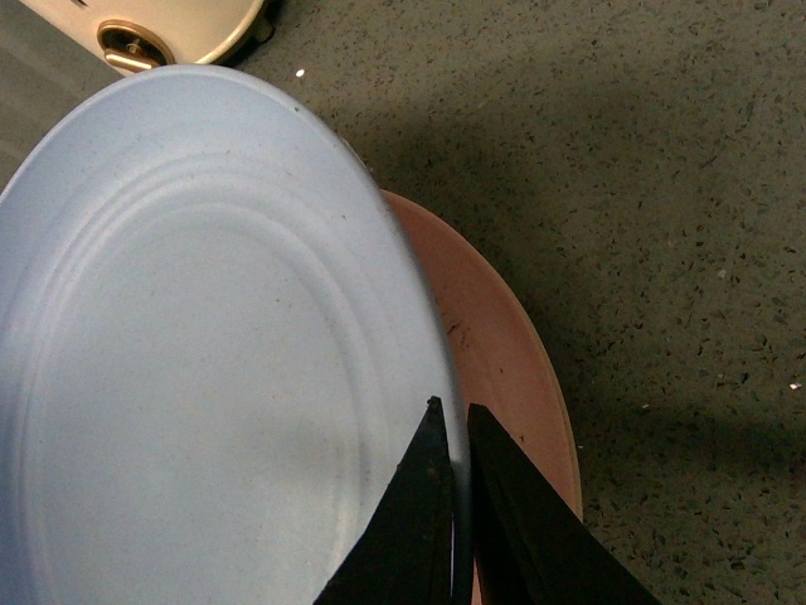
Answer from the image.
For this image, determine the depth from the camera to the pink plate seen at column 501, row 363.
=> Approximately 0.144 metres.
